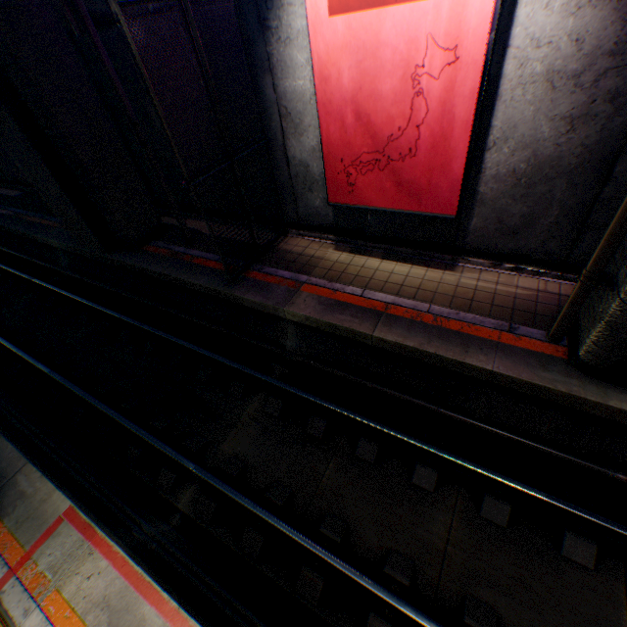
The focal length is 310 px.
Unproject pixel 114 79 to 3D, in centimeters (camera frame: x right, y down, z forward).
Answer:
(-416, -488, 654)

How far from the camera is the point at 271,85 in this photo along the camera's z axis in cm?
647

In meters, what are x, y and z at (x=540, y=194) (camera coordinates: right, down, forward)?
(3.94, -2.07, 5.45)

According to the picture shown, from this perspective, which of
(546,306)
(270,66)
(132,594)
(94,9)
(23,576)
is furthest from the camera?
(94,9)

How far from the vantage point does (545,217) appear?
5664 millimetres

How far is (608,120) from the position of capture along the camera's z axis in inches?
176

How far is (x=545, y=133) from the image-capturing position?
4.89 m

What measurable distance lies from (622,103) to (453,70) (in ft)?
7.69

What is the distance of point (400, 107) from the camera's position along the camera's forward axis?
5.02m

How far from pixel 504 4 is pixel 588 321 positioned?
4597mm

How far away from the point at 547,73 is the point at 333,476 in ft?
22.7

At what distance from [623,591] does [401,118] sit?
7.18 metres

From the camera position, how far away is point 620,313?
13.1 feet

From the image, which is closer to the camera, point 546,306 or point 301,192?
point 546,306

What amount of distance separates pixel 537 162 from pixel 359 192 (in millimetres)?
3014

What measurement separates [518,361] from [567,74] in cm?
415

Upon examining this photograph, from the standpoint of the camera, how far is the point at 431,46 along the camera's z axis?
4.35 m

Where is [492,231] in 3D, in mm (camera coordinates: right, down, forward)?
(3567, -1632, 6254)

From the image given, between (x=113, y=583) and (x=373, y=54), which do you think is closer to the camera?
(x=113, y=583)

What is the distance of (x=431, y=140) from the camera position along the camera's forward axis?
16.8 feet

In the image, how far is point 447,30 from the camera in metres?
4.17

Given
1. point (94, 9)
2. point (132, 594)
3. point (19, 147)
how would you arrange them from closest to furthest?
point (132, 594), point (94, 9), point (19, 147)

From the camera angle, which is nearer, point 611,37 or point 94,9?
point 611,37
